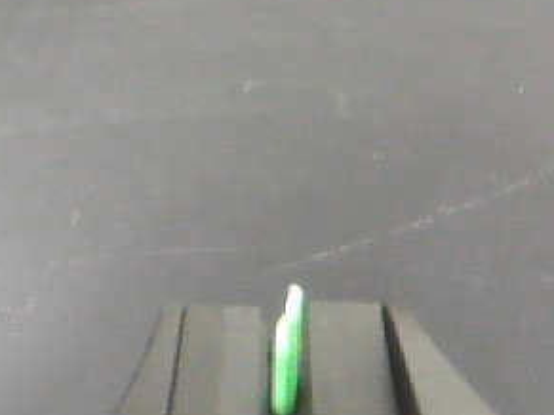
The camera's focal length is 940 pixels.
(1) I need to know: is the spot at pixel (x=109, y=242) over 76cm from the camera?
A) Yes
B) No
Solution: B)
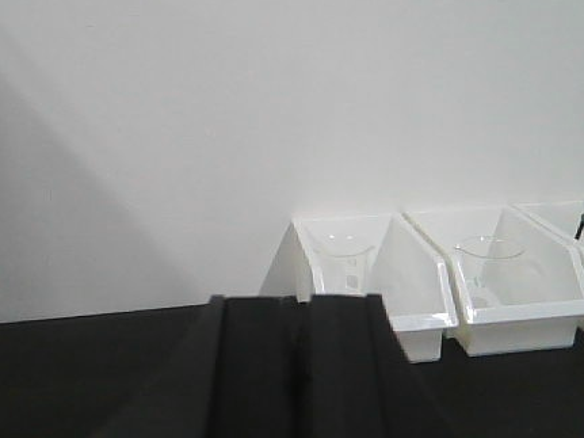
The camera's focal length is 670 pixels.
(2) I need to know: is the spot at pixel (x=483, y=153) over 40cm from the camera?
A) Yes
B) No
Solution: A)
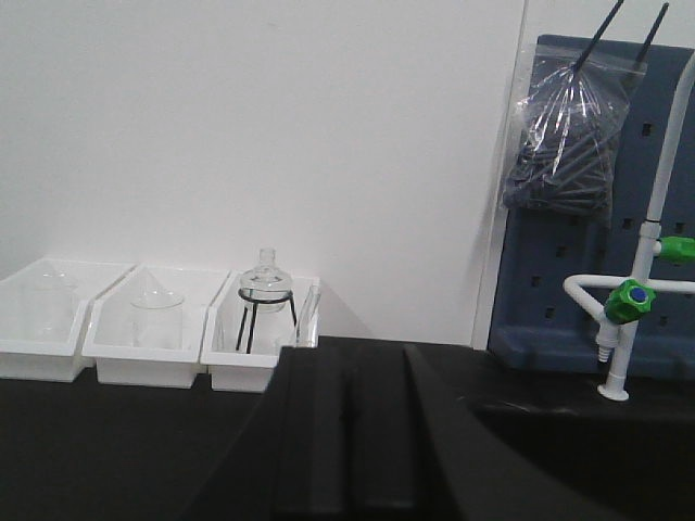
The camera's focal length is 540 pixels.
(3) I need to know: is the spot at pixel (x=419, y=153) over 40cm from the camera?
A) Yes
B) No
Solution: A)
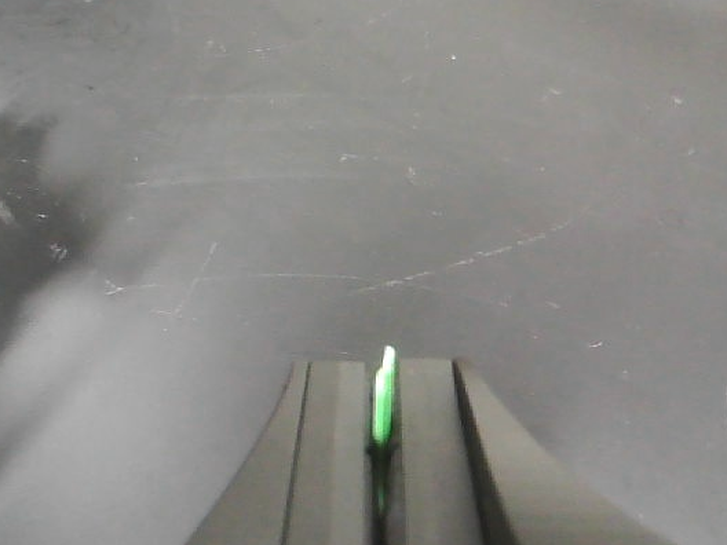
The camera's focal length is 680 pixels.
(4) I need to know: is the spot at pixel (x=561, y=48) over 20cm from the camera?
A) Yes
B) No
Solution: A)
